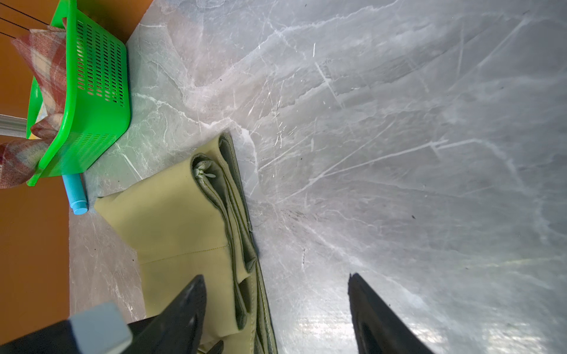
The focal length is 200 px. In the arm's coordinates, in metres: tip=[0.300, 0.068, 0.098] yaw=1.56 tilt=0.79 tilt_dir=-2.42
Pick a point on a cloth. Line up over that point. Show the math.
Cloth: at (180, 215)
Going straight down, the gripper lands at: (332, 244)
Gap right in the picture: about -0.153 m
Gap up in the picture: about 0.017 m
Picture right, in the arm's axes = (cos(yaw), sin(yaw)) = (cos(1.56), sin(1.56)) = (0.011, 1.000)
Picture up, in the arm's axes = (-sin(yaw), cos(yaw)) = (-1.000, 0.011)
Move = gap right * picture right + gap up * picture up = -0.153 * (0.011, 1.000) + 0.017 * (-1.000, 0.011) = (-0.019, -0.153) m
New position = tip + move = (0.300, 0.068) + (-0.019, -0.153) = (0.281, -0.085) m
Length of the move = sqrt((-0.019)^2 + (-0.153)^2) = 0.154 m
Already lined up (within 0.02 m)? 0.154 >= 0.02, so no
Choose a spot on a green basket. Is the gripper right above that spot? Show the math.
Green basket: at (95, 123)
Going straight down, the gripper lands at: (332, 244)
Gap right in the picture: about -0.396 m
Gap up in the picture: about 0.154 m
Picture right, in the arm's axes = (cos(yaw), sin(yaw)) = (cos(1.56), sin(1.56)) = (0.011, 1.000)
Picture up, in the arm's axes = (-sin(yaw), cos(yaw)) = (-1.000, 0.011)
Move = gap right * picture right + gap up * picture up = -0.396 * (0.011, 1.000) + 0.154 * (-1.000, 0.011) = (-0.158, -0.394) m
New position = tip + move = (0.300, 0.068) + (-0.158, -0.394) = (0.142, -0.326) m
Length of the move = sqrt((-0.158)^2 + (-0.394)^2) = 0.424 m
Lined up (within 0.02 m)? 0.424 >= 0.02, so no
